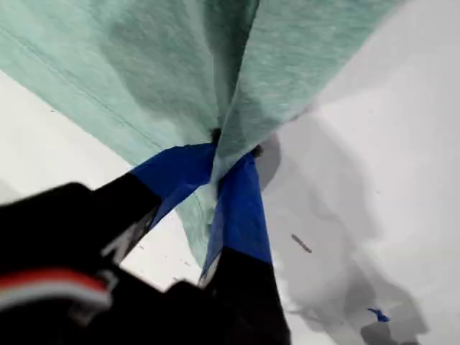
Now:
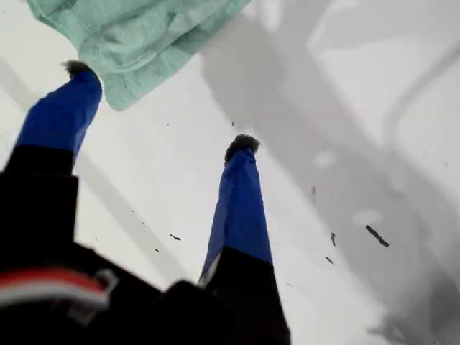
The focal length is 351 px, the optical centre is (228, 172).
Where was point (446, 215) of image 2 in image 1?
[372, 234]
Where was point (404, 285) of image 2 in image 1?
[323, 281]
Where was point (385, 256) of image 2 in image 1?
[308, 259]
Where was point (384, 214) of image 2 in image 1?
[310, 227]
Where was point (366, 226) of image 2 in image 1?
[292, 235]
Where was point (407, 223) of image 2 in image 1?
[332, 236]
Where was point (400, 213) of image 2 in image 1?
[326, 228]
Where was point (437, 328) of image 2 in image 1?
[349, 312]
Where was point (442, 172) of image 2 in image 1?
[374, 198]
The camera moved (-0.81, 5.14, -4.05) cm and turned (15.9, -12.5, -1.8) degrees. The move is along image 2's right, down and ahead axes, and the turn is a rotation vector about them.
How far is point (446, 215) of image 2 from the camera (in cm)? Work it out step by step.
Same point in image 1: (372, 234)
Lens distortion: small
Without the rotation = (372, 234) rotated by (-15.9, 12.5, 1.8) degrees = (490, 367)
Parallax in y = 367 - 215 = 152 px
Pixels from centre = 367 - 172 = 195 px
Depth = (focal length × move down - pixels from centre × move ahead) / parallax = (351 × 5.14 - 195 × (-4.05)) / 152 = (1804.14 - (-789.75)) / 152 = 2593.89 / 152 = 17.1 cm
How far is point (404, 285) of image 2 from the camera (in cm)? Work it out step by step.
Same point in image 1: (323, 281)
Lens distortion: small
Without the rotation = (323, 281) rotated by (-15.9, 12.5, 1.8) degrees = (428, 425)
Parallax in y = 425 - 285 = 140 px
Pixels from centre = 425 - 172 = 253 px
Depth = (focal length × move down - pixels from centre × move ahead) / parallax = (351 × 5.14 - 253 × (-4.05)) / 140 = (1804.14 - (-1024.65)) / 140 = 2828.79 / 140 = 20.2 cm
